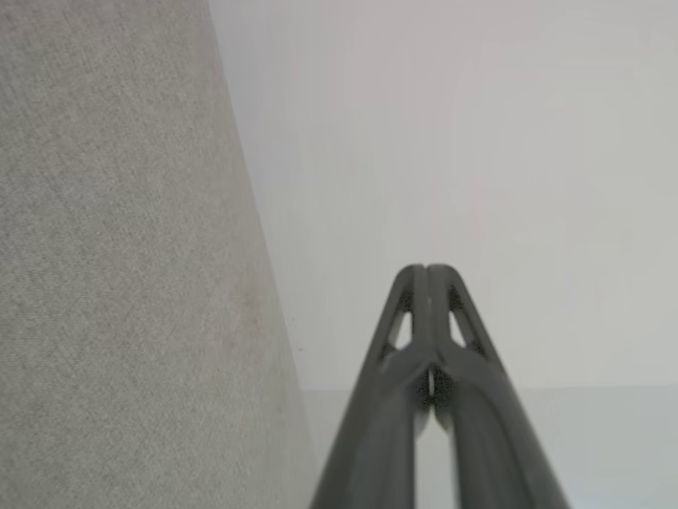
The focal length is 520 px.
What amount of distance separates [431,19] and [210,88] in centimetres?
25.3

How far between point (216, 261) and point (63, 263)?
136 mm

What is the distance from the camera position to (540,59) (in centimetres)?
48.2

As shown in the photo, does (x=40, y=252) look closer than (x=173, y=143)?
Yes

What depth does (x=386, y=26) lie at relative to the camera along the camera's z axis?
1.635 ft

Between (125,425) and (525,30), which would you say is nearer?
(125,425)

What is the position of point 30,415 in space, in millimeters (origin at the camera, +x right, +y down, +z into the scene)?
(-107, 56, 206)

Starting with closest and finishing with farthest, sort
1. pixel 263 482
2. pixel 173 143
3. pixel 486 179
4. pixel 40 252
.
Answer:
pixel 40 252 < pixel 173 143 < pixel 263 482 < pixel 486 179

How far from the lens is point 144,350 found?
270 millimetres

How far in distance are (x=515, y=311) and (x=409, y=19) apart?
1.354 ft

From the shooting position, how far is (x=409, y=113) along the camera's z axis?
552 millimetres

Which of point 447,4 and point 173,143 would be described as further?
point 447,4

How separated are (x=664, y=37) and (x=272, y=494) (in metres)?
0.545

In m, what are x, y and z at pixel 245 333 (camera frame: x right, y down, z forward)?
(-0.065, 0.056, 0.398)

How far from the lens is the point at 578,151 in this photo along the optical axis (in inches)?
20.96

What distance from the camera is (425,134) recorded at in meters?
0.564

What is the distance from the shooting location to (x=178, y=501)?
0.303 metres

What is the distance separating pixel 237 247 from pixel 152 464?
0.156 meters

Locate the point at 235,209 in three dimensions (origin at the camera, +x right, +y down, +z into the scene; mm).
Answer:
(-73, -33, 389)

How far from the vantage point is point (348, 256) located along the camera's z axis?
0.694 meters

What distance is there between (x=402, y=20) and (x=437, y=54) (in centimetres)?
4.8

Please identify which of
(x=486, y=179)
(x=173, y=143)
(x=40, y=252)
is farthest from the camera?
(x=486, y=179)

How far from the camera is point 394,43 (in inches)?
19.98
